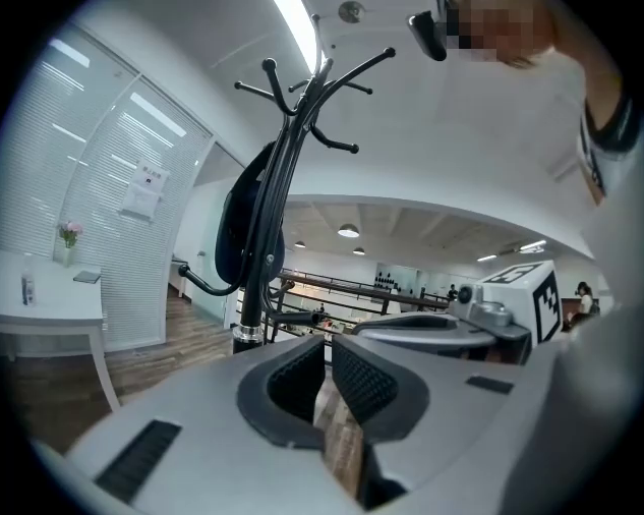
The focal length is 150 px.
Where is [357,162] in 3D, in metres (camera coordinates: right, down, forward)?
(0.483, -1.301, 1.853)

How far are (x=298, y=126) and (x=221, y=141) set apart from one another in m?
2.060

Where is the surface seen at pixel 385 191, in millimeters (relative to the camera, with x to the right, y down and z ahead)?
(772, -808, 1705)

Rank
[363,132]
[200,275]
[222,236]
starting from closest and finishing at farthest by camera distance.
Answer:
[222,236] < [363,132] < [200,275]

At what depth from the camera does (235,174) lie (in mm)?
2061

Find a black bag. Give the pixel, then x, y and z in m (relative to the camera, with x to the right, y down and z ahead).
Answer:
[233,229], at (-0.151, -0.048, 0.238)

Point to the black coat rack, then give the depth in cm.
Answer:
[295,124], 22.9 cm

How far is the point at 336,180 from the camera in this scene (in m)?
1.930

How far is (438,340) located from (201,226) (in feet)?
10.550

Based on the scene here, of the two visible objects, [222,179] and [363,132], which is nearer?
[363,132]

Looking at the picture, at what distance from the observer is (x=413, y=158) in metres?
1.598

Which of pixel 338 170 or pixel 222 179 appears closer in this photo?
pixel 338 170

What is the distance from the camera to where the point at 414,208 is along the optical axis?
1.710m

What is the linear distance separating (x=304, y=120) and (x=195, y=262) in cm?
307.4

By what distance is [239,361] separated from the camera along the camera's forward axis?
0.063 m

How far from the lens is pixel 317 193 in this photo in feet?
6.545

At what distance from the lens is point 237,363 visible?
6.1cm

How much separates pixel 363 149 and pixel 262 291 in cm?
234.2

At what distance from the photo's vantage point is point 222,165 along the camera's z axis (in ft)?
6.017
